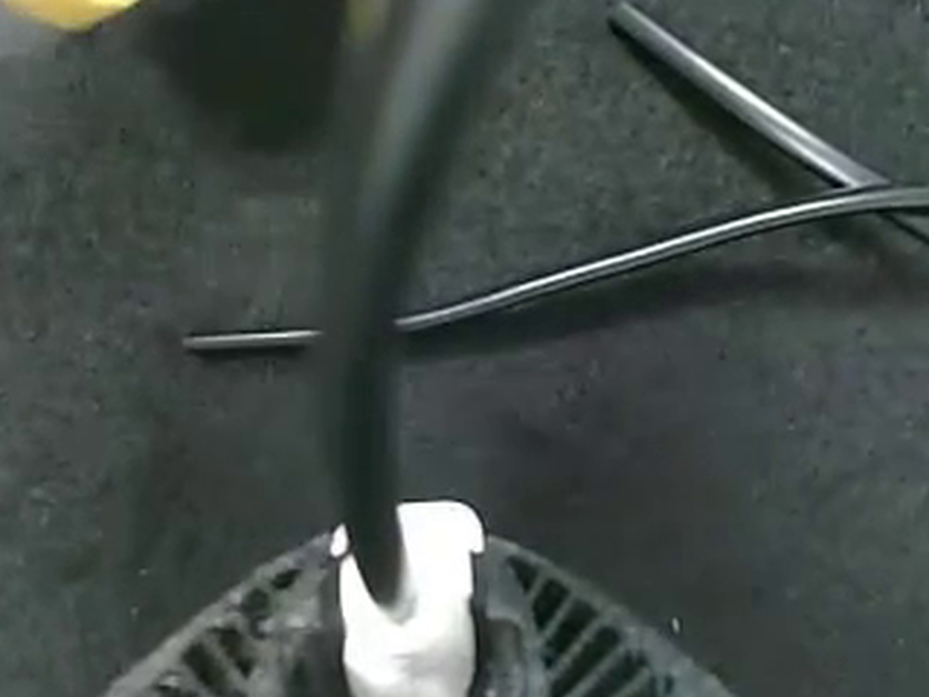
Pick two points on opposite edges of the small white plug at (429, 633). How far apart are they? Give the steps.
Physical span ~ 1.2 cm
Opposite edges: (348, 637), (475, 631)
Apparent span = sqrt((475 - 348)**2 + (637 - 631)**2) = 127 px
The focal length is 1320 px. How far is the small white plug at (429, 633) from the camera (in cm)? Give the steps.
Depth = focal length * physical span / apparent span = 1320 * 1.2 / 127 = 12.5 cm
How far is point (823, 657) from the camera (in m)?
0.186
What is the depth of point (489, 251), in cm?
20.5
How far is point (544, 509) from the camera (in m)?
0.194
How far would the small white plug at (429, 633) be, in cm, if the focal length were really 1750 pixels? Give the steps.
Depth = focal length * physical span / apparent span = 1750 * 1.2 / 127 = 16.5 cm
